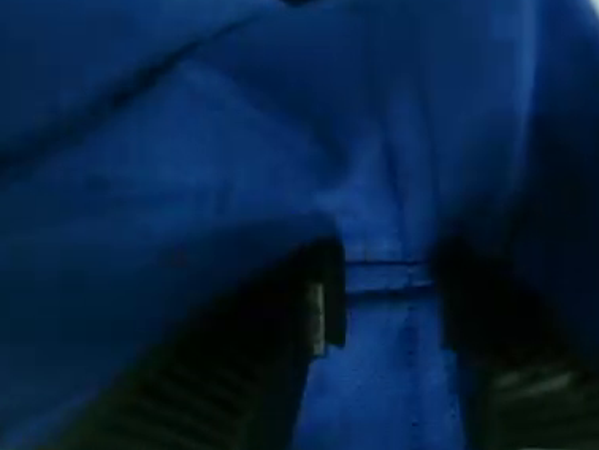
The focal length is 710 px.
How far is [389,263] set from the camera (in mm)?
130

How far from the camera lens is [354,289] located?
0.131 m

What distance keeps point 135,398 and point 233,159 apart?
46mm

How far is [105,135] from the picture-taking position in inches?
4.96

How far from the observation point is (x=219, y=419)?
9.2cm

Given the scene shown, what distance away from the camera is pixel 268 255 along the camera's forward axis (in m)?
0.131

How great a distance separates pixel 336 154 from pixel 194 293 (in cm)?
3.7

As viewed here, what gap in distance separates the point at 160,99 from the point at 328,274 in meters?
0.041

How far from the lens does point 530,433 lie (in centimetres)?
8.3

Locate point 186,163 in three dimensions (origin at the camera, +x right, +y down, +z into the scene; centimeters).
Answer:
(-1.9, -1.1, 12.5)

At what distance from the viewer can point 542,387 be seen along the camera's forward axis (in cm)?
9.1

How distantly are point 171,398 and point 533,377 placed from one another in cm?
4.6

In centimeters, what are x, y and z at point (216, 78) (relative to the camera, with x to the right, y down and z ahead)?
(-1.4, -2.5, 12.1)

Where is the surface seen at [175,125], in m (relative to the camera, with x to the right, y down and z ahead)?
(-0.021, -0.017, 0.123)

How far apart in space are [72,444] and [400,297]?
0.207ft

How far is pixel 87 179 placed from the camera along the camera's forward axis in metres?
0.128

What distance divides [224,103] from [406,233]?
0.128ft

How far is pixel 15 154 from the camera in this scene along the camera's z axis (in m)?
0.130
